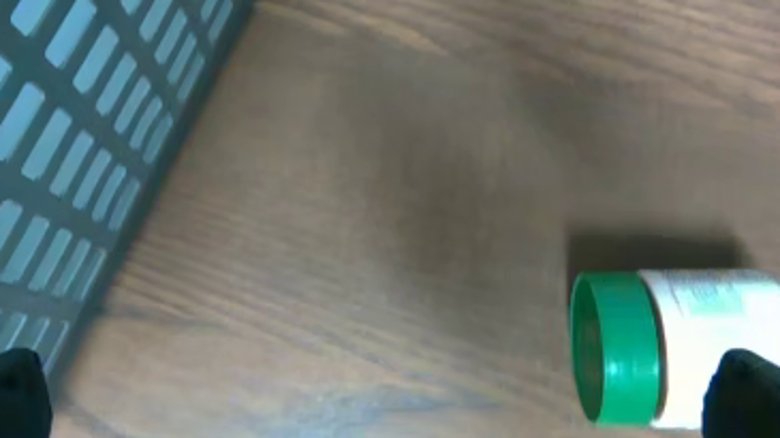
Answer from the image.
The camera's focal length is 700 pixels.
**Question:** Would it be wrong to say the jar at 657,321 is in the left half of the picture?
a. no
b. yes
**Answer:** b.

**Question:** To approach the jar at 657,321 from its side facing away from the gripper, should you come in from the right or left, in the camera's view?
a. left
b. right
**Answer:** b.

